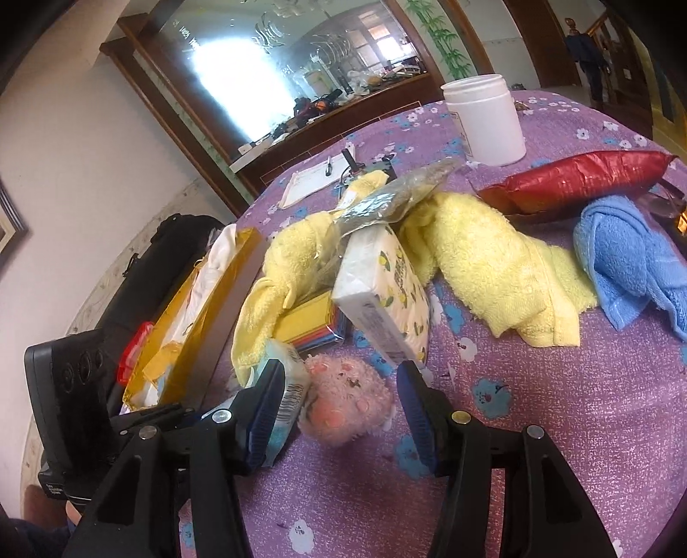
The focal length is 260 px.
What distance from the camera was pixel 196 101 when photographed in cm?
112.1

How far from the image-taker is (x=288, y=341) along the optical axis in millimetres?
193

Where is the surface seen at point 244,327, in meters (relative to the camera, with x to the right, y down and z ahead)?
(-0.075, 0.025, 0.200)

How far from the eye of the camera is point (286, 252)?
0.202 meters

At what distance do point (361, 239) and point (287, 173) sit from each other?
2.318 ft

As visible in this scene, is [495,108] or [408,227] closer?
[408,227]

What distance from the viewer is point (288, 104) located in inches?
47.54

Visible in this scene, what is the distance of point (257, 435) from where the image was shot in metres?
0.075

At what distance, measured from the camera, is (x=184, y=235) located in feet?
4.391

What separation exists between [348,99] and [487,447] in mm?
1308

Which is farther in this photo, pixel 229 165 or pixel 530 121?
pixel 229 165

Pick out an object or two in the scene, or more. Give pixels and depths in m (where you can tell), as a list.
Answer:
- blue towel (631,262)
- shiny red bag (576,180)
- pink plush toy (348,399): 0.128 m
- large mirror (257,64)
- purple flowered tablecloth (558,407)

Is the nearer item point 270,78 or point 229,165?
point 270,78

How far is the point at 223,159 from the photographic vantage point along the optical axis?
4.484 feet

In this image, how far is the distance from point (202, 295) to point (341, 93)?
49.73 inches

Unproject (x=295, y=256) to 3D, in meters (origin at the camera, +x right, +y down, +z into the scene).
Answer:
(-0.034, -0.031, 0.202)

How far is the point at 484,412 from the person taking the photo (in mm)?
110

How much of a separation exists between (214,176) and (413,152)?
1.611 meters
